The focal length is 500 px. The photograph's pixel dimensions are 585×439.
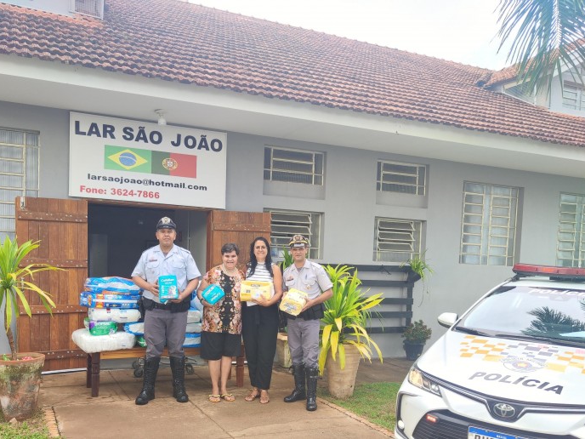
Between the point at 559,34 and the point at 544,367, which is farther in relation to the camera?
the point at 559,34

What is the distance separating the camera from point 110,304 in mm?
5387

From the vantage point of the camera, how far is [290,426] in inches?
186

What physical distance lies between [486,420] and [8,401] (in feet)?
13.2

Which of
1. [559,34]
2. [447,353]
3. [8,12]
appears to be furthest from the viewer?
[8,12]

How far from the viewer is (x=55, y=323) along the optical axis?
20.4 ft

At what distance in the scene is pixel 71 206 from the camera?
21.1ft

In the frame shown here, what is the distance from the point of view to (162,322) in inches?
207

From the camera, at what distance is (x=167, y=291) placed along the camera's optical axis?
16.4 ft

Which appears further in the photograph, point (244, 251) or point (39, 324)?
point (244, 251)

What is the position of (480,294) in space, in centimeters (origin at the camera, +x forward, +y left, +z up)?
(979, -365, -146)

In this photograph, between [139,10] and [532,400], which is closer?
[532,400]

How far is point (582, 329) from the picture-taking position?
4.00 meters

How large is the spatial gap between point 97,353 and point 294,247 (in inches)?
94.0

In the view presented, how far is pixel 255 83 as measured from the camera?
688cm

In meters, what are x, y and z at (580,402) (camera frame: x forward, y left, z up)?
(3.07, -1.74, -1.11)

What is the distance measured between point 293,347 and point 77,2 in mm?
6420

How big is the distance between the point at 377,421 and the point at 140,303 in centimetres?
287

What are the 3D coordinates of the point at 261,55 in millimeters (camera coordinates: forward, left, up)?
(8573, 538, 2823)

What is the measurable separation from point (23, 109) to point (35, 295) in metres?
2.47

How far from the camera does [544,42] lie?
5678mm

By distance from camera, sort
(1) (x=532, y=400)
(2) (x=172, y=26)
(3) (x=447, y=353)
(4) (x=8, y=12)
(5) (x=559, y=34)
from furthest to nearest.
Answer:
(2) (x=172, y=26)
(4) (x=8, y=12)
(5) (x=559, y=34)
(3) (x=447, y=353)
(1) (x=532, y=400)

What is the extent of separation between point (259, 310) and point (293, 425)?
1.19 meters
